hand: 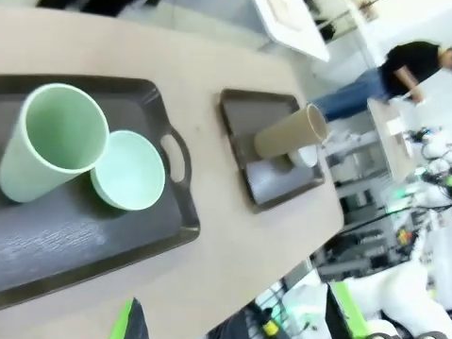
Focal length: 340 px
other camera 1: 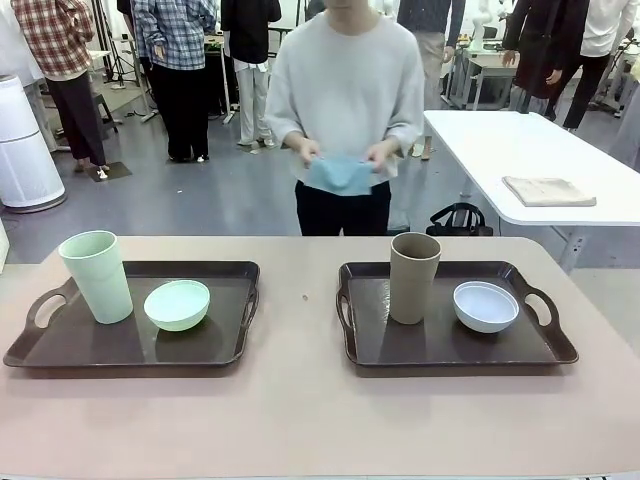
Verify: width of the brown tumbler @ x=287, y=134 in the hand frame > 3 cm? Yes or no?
Yes.

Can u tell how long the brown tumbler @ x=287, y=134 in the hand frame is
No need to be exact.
17 cm.

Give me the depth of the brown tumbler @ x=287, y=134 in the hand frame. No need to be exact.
73 cm.

